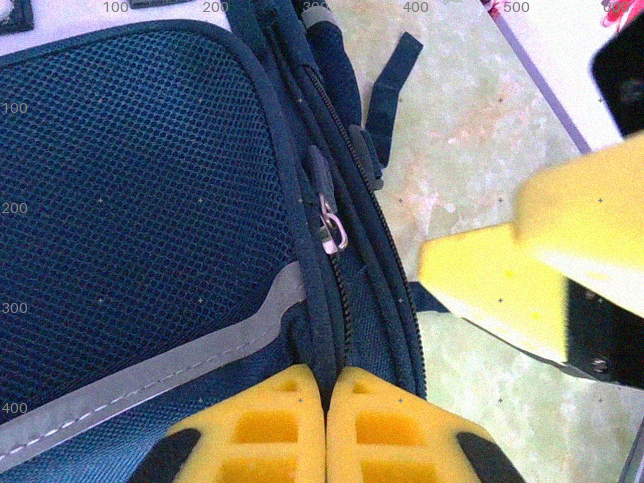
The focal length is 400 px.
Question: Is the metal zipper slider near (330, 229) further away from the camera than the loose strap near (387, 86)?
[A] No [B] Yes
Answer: [A]

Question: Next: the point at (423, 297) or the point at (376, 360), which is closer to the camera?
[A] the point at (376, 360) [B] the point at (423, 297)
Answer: [A]

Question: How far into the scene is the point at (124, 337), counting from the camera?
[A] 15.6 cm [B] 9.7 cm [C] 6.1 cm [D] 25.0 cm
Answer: [B]

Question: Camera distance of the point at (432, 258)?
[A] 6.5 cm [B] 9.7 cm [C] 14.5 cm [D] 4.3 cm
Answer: [C]

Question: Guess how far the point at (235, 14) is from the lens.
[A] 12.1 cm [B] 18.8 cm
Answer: [A]

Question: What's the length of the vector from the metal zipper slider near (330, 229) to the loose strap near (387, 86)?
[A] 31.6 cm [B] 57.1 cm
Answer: [A]

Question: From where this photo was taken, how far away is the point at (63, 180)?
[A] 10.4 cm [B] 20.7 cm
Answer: [A]

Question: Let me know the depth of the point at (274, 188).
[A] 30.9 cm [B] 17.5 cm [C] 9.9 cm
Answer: [C]

